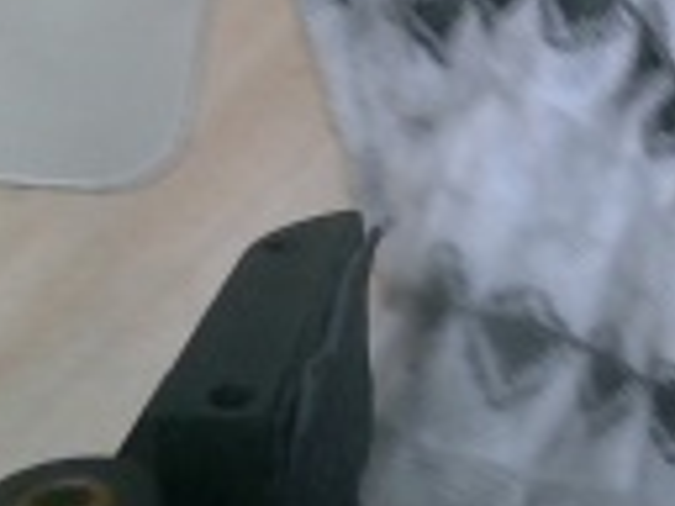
> Can you tell how far the point at x=60, y=129 is from the camera? No need to be exact.
Approximately 155 mm.
> How far off is the point at x=150, y=166 from whoever took this picture? No need to be exact.
Maybe 152 mm.
> I need the actual distance from the point at x=60, y=129 to the point at x=39, y=281, not the on-screen one. No need to be exact.
Straight line: 22 mm.
> How much more distant from the viewpoint is the point at x=60, y=297 than the point at x=292, y=339? No need to be exact.
The gap is 67 mm.
> The point at x=29, y=250 is how far from the camera? No need to be exact.
It's about 148 mm away.
> How far from the point at x=292, y=339 is the point at x=60, y=297? No need to be exact.
Around 73 mm.
